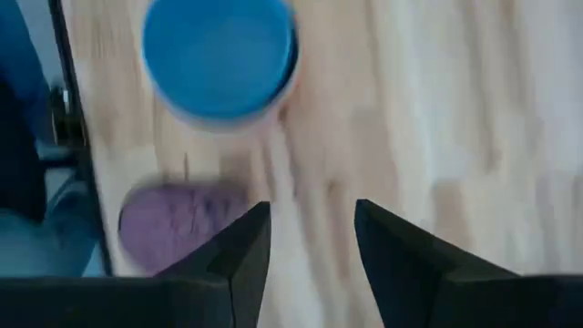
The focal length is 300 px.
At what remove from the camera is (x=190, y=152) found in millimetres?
395

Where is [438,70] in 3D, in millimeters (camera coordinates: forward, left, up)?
(351, -177, 112)

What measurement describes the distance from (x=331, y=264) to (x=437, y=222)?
0.474ft

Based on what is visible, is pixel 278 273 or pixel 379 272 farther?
pixel 278 273

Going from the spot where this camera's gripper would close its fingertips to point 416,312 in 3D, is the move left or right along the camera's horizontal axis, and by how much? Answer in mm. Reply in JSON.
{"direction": "right", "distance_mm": 18}

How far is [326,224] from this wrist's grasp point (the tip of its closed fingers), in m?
0.282

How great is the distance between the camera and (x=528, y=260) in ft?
1.174

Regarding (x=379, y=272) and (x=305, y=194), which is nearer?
(x=379, y=272)

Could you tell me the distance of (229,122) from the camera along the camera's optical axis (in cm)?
30.4

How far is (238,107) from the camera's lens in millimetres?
289

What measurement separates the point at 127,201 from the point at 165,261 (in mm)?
99

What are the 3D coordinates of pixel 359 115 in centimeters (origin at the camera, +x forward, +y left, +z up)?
(36.6, -8.5, 6.1)

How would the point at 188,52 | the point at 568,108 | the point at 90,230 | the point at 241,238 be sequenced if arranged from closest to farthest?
1. the point at 241,238
2. the point at 188,52
3. the point at 568,108
4. the point at 90,230

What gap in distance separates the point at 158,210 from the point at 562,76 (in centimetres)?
52.5

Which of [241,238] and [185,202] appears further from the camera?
[185,202]

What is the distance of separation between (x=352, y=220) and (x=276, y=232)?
0.328 feet

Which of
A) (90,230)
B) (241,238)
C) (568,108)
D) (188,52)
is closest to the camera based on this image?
(241,238)

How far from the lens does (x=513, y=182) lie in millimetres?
352

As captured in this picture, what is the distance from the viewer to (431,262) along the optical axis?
0.202 feet

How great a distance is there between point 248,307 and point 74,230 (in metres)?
0.475

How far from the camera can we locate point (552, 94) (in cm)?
33.9

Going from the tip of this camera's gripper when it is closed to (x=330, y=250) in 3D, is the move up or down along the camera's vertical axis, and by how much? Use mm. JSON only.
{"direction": "down", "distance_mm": 93}

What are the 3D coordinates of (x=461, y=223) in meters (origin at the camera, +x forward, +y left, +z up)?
(0.363, -0.212, -0.073)

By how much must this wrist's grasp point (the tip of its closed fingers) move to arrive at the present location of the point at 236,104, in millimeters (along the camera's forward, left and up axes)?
(179, 63, 77)

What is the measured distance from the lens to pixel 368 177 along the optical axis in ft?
1.219

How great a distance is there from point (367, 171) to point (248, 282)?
327mm

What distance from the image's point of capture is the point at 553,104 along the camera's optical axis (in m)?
0.340
